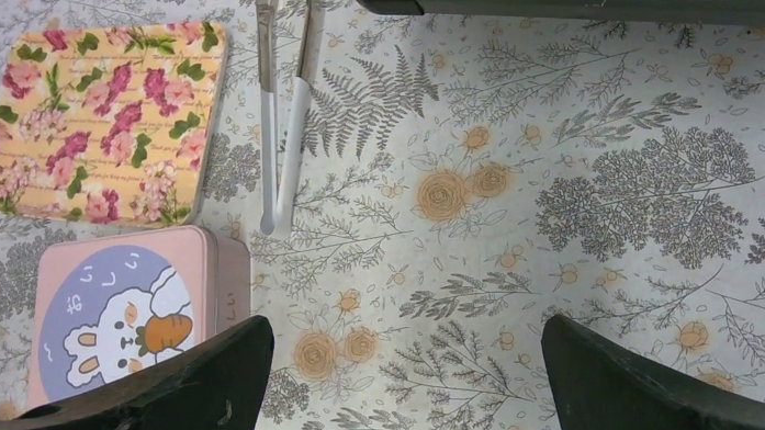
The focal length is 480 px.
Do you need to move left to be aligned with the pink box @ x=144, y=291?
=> Yes
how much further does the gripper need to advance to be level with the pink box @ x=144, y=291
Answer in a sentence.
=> The pink box @ x=144, y=291 lies ahead of the gripper tips, along the gripper axis, by 15.2 cm.
